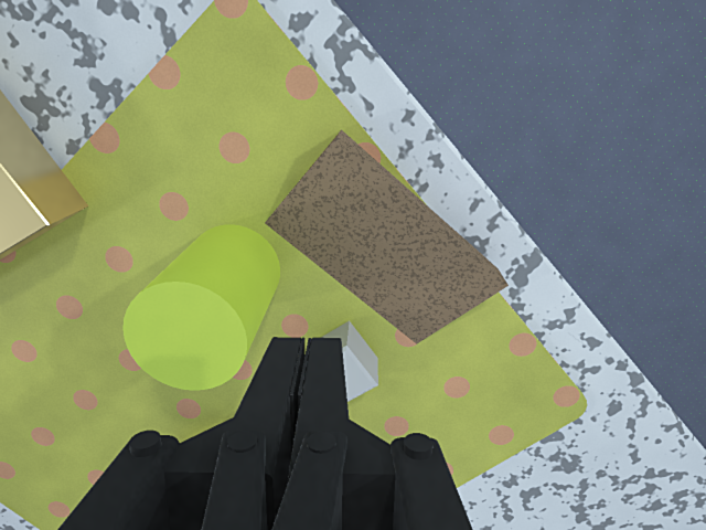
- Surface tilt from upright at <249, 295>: 0 deg
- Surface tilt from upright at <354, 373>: 89 deg
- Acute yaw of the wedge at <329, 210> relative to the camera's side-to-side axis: 41 deg
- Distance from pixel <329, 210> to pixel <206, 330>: 0.07 metres
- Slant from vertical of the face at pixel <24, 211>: 90 deg
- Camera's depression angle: 68 deg
